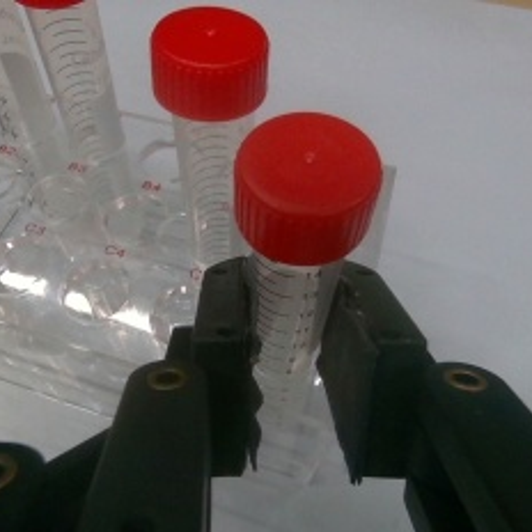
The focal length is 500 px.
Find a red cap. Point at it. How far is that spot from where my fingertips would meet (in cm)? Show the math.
Where the fingertips would meet: pixel (277, 303), depth ~ 11.2 cm
Red cap: pixel (209, 40), depth ~ 8.4 cm
Ahead = object depth - fingertip depth = 8.4 - 11.2 = -2.8 cm
Right of the fingertips ~ -1.4 cm
Down from the fingertips ~ -4.6 cm
Total distance = sqrt(ahead**2 + right**2 + down**2) = sqrt((-2.8)**2 + (-1.4)**2 + (-4.6)**2) = 5.6 cm
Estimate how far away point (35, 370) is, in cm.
18.6
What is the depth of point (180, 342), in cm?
8.5
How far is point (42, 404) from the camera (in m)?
0.180
